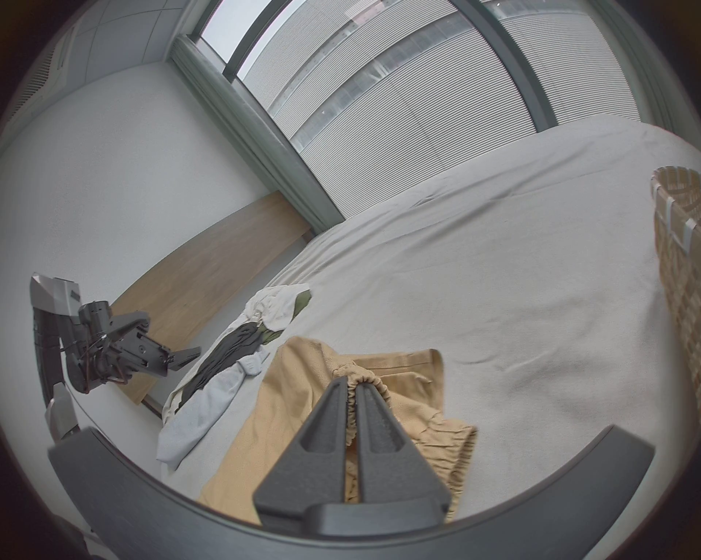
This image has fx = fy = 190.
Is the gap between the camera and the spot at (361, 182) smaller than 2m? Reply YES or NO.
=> YES
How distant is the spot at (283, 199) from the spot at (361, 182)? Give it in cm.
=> It comes to 59.1cm.
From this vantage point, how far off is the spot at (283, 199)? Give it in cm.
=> I'd estimate 129.9cm.
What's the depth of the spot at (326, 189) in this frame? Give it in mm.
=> Looks like 1293mm.
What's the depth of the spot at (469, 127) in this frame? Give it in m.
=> Roughly 0.701m.
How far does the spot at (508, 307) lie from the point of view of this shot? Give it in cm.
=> 14.1cm, roughly.
